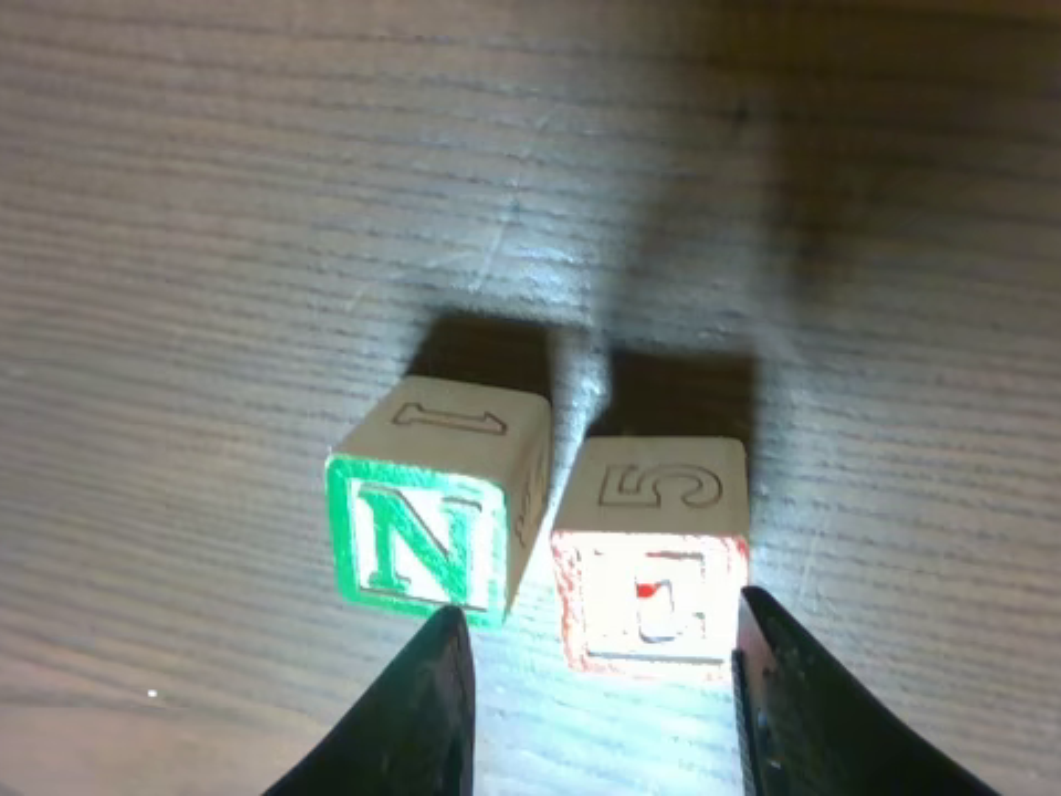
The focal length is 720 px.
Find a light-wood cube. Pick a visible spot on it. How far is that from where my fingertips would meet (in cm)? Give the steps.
Where the fingertips would meet: at (581, 658), depth ≈ 9.5 cm
Light-wood cube: at (440, 467), depth ≈ 10.9 cm
Ahead = object depth - fingertip depth = 10.9 - 9.5 = 1.4 cm
Right of the fingertips ≈ -2.1 cm
Down from the fingertips ≈ -2.4 cm
Total distance = sqrt(ahead^2 + right^2 + down^2) = sqrt(1.4^2 + (-2.1)^2 + (-2.4)^2) = 3.5 cm
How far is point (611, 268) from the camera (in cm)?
12.1
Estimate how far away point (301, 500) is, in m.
0.154
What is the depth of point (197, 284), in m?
0.136
